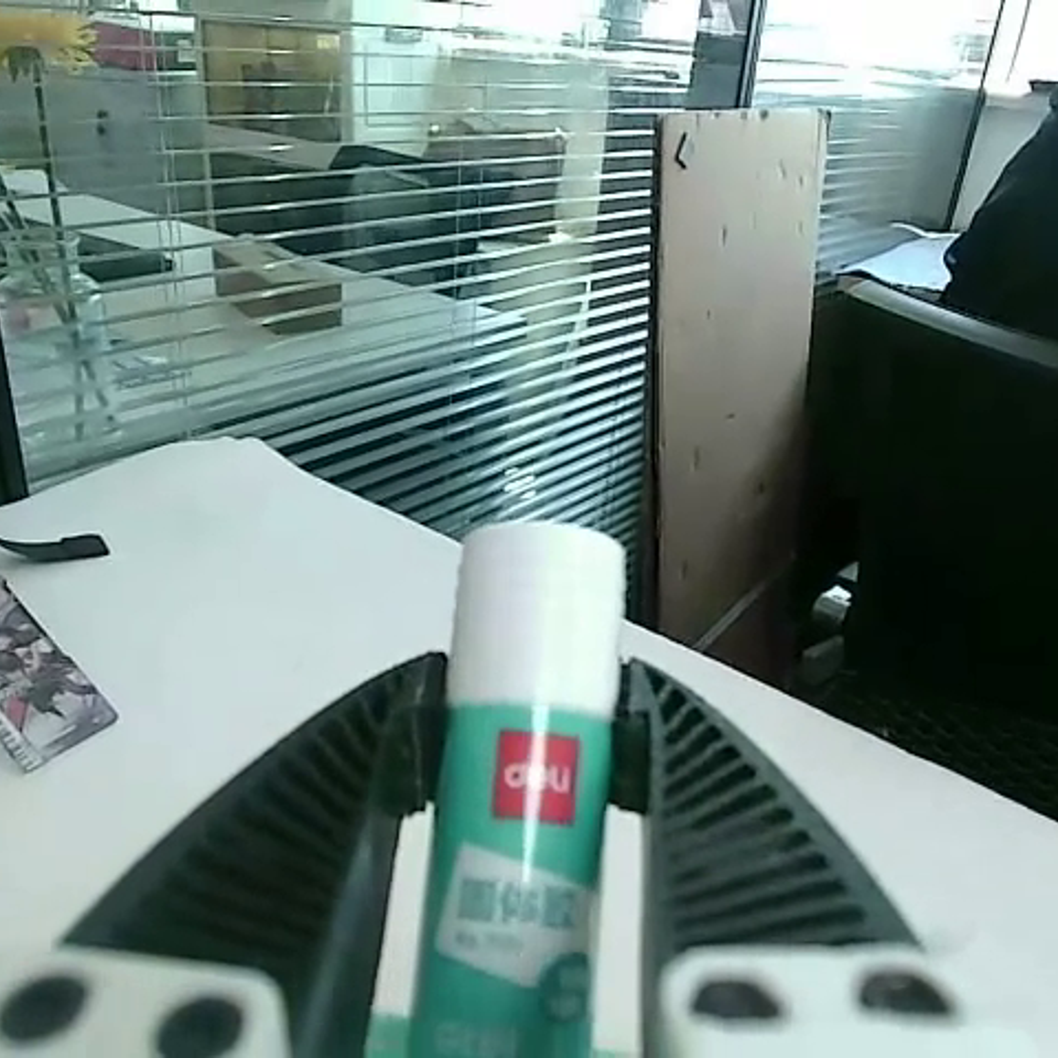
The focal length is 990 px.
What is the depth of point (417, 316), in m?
1.007
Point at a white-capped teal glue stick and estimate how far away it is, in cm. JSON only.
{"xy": [532, 677], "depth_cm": 12.6}
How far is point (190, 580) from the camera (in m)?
0.584
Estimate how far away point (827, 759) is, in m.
0.486
